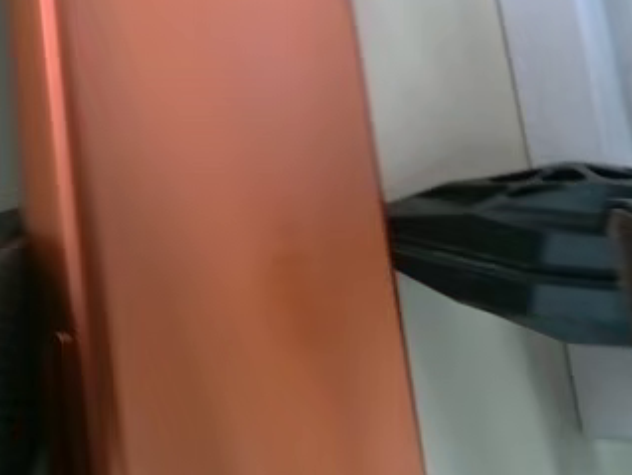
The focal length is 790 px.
**I want to know how far the spot at pixel 96,197 is from the camera. Round it. Answer in a sentence.**
Relative to the camera, the spot at pixel 96,197 sits at a depth of 8 cm.

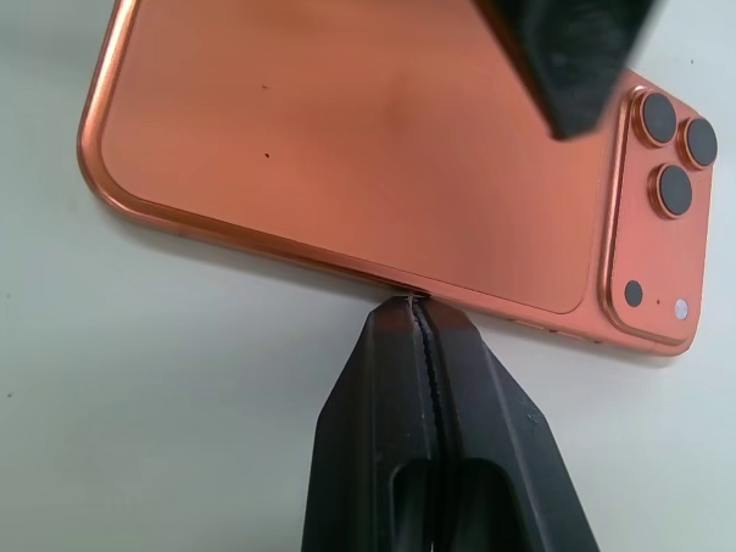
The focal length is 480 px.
**I want to know how far the spot at pixel 210,260 is from the camera. Round it. Answer in a sentence.**
Relative to the camera, the spot at pixel 210,260 sits at a depth of 9 cm.

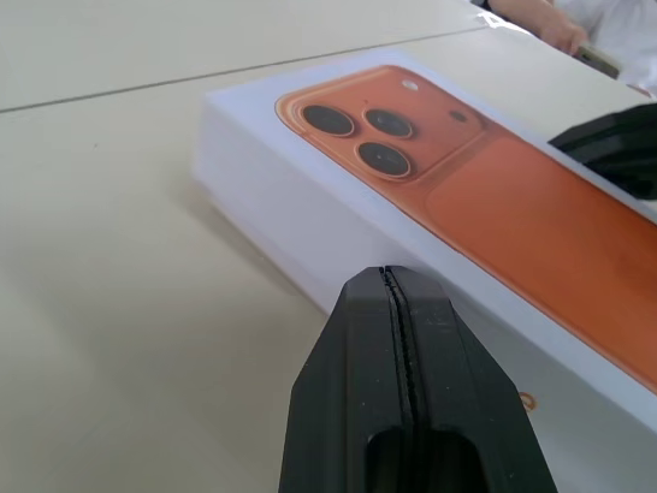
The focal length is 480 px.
**I want to know how far the spot at pixel 348,106 is from the camera. Round it. Answer in a sentence.**
Relative to the camera, the spot at pixel 348,106 sits at a depth of 14 cm.

